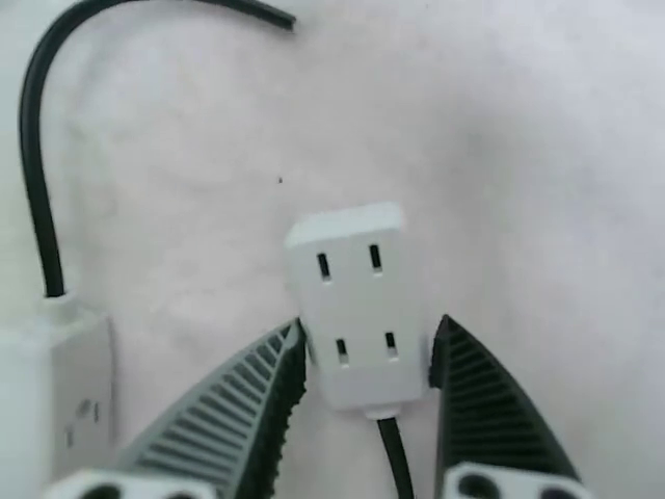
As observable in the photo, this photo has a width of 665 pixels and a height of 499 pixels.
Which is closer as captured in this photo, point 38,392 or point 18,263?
point 38,392

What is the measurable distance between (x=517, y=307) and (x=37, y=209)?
0.431ft

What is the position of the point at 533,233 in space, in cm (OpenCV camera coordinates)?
(5.3, -0.5, 12.4)

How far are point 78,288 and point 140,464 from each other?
78mm

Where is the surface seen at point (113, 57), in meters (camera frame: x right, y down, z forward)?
(-0.059, -0.053, 0.128)

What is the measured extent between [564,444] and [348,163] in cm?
10.0

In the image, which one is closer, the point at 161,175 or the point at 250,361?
the point at 250,361

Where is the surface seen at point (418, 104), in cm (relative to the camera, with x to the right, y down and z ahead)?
(2.2, -3.8, 12.1)

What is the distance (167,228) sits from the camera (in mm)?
135

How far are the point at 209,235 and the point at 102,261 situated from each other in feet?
0.112

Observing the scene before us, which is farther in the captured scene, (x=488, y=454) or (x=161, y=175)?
(x=161, y=175)

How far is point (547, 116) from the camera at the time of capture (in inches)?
4.67

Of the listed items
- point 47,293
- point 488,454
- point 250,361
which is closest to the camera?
point 488,454

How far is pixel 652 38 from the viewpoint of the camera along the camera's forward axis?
113 millimetres

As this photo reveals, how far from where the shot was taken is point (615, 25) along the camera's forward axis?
0.113 metres

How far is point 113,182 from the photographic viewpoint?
134mm

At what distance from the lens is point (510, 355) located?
131mm

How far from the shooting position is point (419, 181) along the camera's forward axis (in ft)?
0.410

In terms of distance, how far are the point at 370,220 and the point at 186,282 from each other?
60 millimetres

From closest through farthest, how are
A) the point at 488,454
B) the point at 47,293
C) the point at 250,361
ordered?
the point at 488,454 → the point at 250,361 → the point at 47,293

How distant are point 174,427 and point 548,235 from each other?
10.1 cm

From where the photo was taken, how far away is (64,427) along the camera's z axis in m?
0.122

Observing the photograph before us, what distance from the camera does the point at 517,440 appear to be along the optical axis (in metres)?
0.087
